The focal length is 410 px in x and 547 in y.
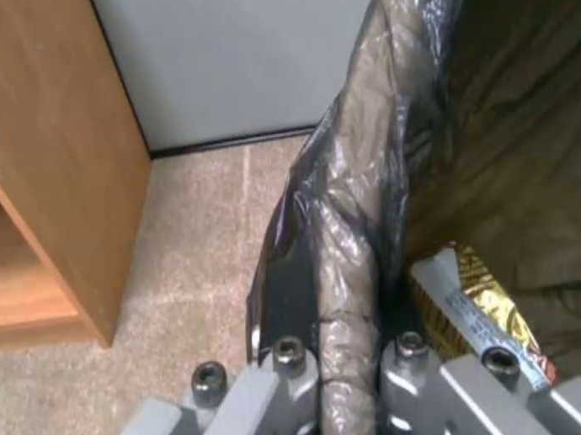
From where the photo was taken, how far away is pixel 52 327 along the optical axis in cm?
60.2

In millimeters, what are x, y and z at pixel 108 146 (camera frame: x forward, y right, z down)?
(652, -285, -82)

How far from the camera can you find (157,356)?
59.4 centimetres

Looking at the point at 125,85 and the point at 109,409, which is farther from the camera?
the point at 125,85

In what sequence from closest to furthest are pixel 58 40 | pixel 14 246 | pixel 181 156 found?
pixel 58 40 < pixel 14 246 < pixel 181 156

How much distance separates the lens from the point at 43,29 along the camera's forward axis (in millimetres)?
520

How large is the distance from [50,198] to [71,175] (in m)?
0.051

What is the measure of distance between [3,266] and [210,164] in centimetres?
35.8

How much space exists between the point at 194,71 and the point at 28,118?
11.15 inches

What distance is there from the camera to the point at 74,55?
58.1 centimetres

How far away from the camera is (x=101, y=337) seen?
60.0cm

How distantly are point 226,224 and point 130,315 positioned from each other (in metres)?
0.186

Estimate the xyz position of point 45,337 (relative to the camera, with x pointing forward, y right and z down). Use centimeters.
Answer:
(62.1, -37.1, 13.7)

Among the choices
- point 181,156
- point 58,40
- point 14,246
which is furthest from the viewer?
point 181,156

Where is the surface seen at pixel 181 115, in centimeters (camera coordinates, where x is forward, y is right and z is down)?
(76.3, -19.8, -13.8)

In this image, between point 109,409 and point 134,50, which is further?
point 134,50

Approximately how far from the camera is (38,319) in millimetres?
585

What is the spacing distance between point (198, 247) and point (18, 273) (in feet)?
0.889

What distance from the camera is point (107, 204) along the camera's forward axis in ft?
2.098

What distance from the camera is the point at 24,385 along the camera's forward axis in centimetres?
59.8

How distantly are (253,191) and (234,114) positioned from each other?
0.372 feet

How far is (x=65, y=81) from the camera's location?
21.90 inches

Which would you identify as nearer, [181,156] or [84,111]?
[84,111]
